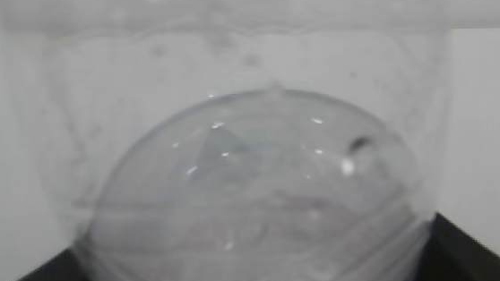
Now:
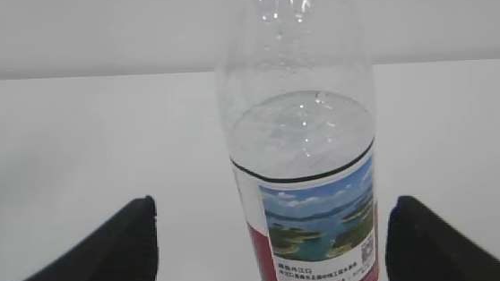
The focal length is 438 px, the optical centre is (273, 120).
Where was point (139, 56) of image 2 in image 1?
[51, 7]
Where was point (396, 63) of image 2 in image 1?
[383, 27]
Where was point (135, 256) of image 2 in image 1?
on the gripper
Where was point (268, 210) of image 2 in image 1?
out of view
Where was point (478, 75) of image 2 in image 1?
[488, 45]
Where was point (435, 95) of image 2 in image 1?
[434, 70]
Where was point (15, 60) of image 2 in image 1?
out of view
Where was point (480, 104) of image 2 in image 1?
[494, 84]
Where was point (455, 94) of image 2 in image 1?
[460, 70]
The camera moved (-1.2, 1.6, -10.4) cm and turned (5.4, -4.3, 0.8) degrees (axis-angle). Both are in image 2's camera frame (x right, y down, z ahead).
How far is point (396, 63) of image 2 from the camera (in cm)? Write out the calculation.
In image 1: (383, 27)
Lens distortion: small
Corrected for the turn = (383, 27) rotated by (-5.4, 4.3, -0.8) degrees = (416, 66)
Disparity in x = 416 − 396 = 20 px
Pixels from centre = 416 − 273 = 143 px
Depth = (focal length × move right − pixels from centre × move ahead) ÷ disparity = (438 × (-1.2) − 143 × (-10.4)) ÷ 20 = (-525.6 − (-1487.2)) ÷ 20 = 961.6 ÷ 20 = 48.1 cm
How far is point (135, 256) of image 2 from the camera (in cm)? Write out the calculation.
In image 1: it moves with the camera, so can't triangulate
Depth by eye ≈ 10.1 cm
